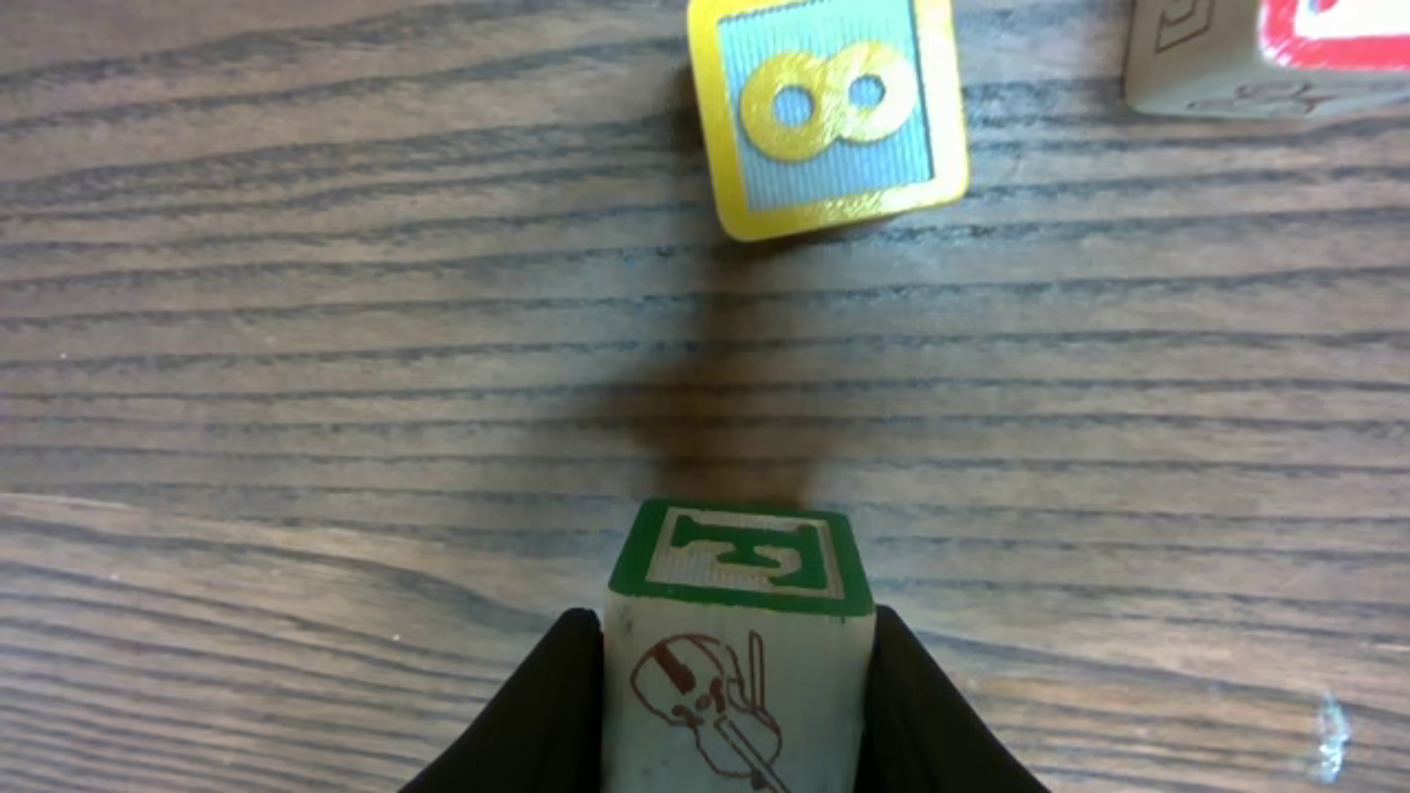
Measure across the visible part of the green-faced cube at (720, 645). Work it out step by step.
Actual size ≈ 2.8 cm
Edges: (606, 645), (871, 645)
Size in pixels = 871 - 606 = 265 px
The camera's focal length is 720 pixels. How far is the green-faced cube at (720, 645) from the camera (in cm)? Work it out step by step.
Depth = focal length * actual size / size in pixels = 720 * 2.8 / 265 = 7.6 cm
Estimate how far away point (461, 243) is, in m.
0.121
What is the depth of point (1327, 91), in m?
0.090
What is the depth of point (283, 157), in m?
0.120
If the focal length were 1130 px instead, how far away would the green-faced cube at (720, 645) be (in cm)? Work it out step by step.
Depth = focal length * actual size / size in pixels = 1130 * 2.8 / 265 = 11.9 cm
